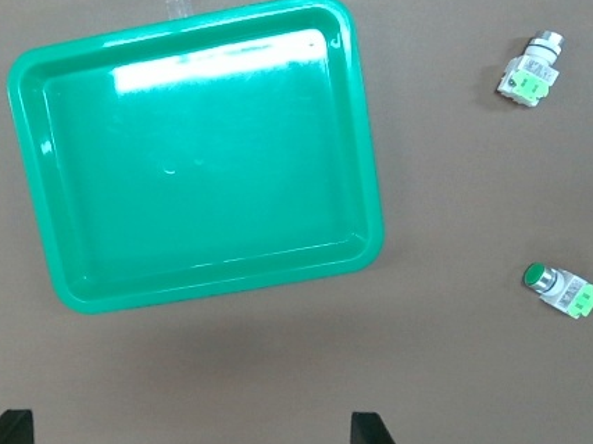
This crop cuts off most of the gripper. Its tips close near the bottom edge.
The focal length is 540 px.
To be level with the green tray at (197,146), the gripper must still advance 39.1 cm.
According to the wrist camera, the green tray sits relative to the claw's center line at 10.4 cm up.
